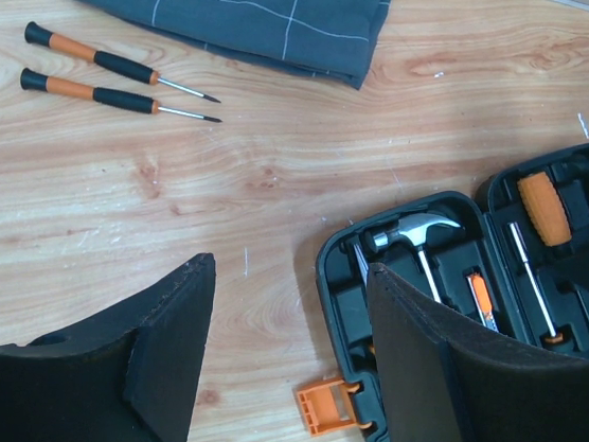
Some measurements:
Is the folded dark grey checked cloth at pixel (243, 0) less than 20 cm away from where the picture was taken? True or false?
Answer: false
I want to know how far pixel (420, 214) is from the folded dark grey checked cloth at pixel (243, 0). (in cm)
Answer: About 21.2 cm, straight-line.
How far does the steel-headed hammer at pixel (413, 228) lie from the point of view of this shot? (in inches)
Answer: Estimated at 12.8 in.
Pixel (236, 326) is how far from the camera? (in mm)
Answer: The depth is 315 mm.
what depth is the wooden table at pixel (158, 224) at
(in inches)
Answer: Approximately 12.2 in.
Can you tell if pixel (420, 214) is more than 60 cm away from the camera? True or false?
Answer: false
